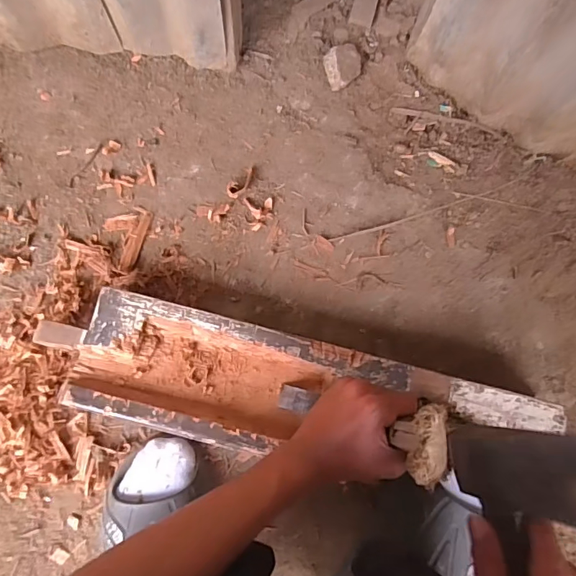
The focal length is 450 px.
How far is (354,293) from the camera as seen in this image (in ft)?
1.868

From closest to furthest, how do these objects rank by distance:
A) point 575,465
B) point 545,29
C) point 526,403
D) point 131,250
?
point 575,465 → point 545,29 → point 526,403 → point 131,250

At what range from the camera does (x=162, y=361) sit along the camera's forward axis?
515mm

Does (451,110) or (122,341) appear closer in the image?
(122,341)

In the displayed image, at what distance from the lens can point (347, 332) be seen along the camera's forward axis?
0.569 m

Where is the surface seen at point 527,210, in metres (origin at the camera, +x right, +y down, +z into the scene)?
(0.319, -0.103, 0.604)

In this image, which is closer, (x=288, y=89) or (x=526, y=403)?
(x=526, y=403)

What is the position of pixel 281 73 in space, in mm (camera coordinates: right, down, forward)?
(-9, -283, 599)

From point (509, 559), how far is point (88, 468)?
1.441 feet

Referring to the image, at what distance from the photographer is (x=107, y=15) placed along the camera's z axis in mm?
517

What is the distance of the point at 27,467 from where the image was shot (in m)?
0.521

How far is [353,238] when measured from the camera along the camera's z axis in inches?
22.57

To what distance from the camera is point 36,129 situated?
56.6 cm

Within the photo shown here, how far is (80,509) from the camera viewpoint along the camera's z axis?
1.727 ft

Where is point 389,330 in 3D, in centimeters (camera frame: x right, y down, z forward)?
(12.8, 5.4, 57.2)

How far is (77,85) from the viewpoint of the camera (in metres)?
0.573

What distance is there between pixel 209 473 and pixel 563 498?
358mm

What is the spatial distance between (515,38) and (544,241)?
9.93 inches

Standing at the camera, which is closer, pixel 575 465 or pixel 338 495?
pixel 575 465

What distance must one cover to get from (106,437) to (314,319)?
0.932 feet

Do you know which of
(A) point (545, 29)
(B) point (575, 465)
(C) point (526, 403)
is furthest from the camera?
(C) point (526, 403)

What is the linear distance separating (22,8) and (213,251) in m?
0.338

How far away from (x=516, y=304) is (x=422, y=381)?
177mm
